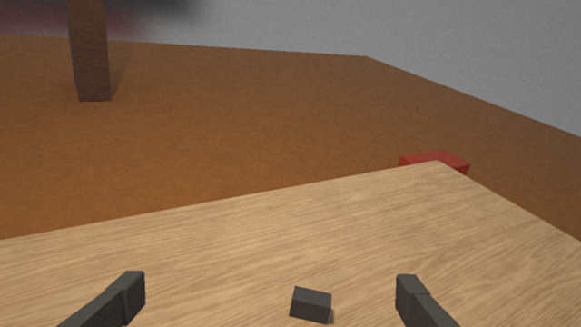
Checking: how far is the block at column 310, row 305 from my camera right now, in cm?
33.0 cm.
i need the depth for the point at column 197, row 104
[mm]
2697 mm.
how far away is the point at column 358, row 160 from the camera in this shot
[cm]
228.2 cm.
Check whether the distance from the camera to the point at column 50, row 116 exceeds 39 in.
Yes.
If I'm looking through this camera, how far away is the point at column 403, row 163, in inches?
64.0 in.
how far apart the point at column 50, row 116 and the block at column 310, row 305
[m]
2.331 m.
